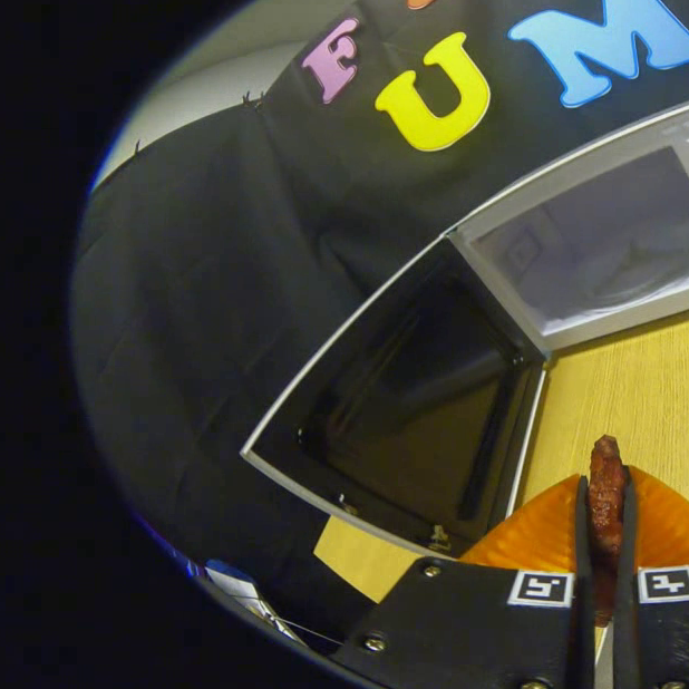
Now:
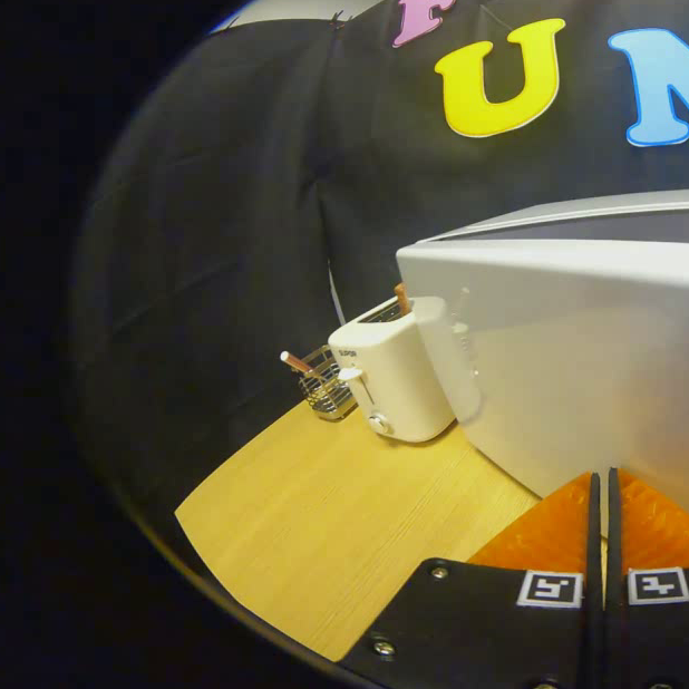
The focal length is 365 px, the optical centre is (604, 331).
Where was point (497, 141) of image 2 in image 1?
[462, 144]
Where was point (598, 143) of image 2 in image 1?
[542, 116]
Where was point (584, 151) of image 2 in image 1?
[534, 126]
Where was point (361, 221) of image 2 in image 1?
[379, 252]
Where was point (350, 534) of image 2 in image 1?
hidden
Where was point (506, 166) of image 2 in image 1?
[480, 161]
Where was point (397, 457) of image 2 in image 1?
hidden
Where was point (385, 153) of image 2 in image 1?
[372, 189]
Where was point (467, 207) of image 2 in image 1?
[464, 204]
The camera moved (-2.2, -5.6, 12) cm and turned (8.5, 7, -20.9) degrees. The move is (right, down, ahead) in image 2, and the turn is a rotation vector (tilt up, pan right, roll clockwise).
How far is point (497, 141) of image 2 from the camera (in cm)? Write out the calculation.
Match in image 1: (462, 144)
Lens distortion: too large to triangulate
Depth by eye ≈ 61.0 cm
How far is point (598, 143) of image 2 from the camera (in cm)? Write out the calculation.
Match in image 1: (542, 116)
Lens distortion: too large to triangulate
Depth by eye ≈ 58.5 cm
